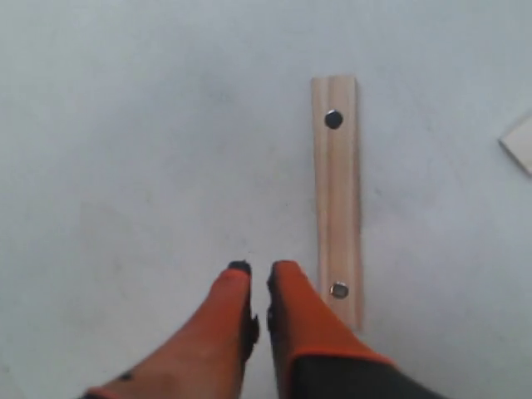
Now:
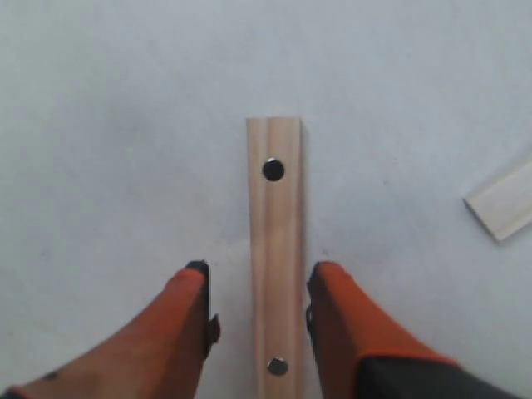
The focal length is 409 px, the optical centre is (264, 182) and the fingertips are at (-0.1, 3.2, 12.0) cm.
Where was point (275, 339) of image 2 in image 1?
[337, 267]
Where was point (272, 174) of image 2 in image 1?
[332, 124]
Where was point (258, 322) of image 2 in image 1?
[322, 253]
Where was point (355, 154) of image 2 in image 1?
[401, 104]
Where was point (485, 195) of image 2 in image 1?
[513, 135]
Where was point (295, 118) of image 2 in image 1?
[351, 76]
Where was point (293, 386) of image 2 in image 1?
[353, 305]
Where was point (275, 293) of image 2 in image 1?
[336, 227]
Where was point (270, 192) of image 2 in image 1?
[331, 138]
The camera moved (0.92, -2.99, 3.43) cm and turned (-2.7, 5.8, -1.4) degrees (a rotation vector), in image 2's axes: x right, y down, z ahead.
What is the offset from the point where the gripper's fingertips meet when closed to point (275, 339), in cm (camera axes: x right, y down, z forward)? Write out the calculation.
In image 1: (337, 267)
Lens distortion: small
Without the rotation = (337, 267) rotated by (2.7, -5.8, 1.4) degrees = (293, 247)
Parallax in y = 247 - 339 = -92 px
Pixels from centre = 247 - 182 = 65 px
Depth = (focal length * move down - pixels from centre * move ahead) / parallax = (409 * (-2.99) - 65 * 3.43) / (-92) = (-1222.91 - 222.95) / (-92) = -1445.86 / (-92) = 15.7 cm
Right of the camera = (x - centre x) * depth / focal length = (275 - 264) * 15.7 / 409 = 0.4 cm
Down from the camera = (y - centre y) * depth / focal length = (339 - 182) * 15.7 / 409 = 6.0 cm
From the fingertips = (right, down, depth) - fingertips = (0.4, 6.0, 15.7) - (-0.1, 3.2, 12.0) = (0.5, 2.8, 3.7) cm
Would the fingertips close on that exact spot? no
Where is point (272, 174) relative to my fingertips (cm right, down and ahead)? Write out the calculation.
In image 1: (332, 124)
Lens distortion: small
Without the rotation = (332, 124) rotated by (2.7, -5.8, 1.4) degrees = (292, 106)
Parallax in y = 106 - 174 = -68 px
Pixels from centre = 106 - 182 = -76 px
Depth = (focal length * move down - pixels from centre * move ahead) / parallax = (409 * (-2.99) - (-76) * 3.43) / (-68) = (-1222.91 - (-260.68)) / (-68) = -962.23 / (-68) = 14.2 cm
Right of the camera = (x - centre x) * depth / focal length = (272 - 264) * 14.2 / 409 = 0.3 cm
Down from the camera = (y - centre y) * depth / focal length = (174 - 182) * 14.2 / 409 = -0.3 cm
From the fingertips = (right, down, depth) - fingertips = (0.3, -0.3, 14.2) - (-0.1, 3.2, 12.0) = (0.4, -3.5, 2.2) cm
Would the fingertips close on that exact spot? no
